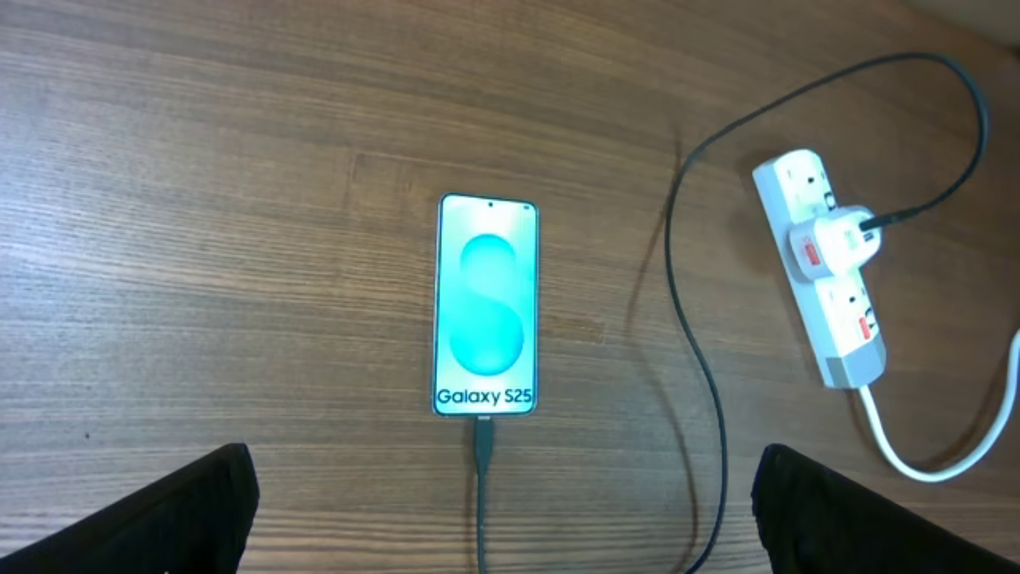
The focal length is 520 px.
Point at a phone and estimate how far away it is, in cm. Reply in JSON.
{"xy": [486, 236], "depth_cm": 35.0}
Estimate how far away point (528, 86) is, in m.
0.385
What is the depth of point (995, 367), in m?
0.532
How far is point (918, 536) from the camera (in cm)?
6.1
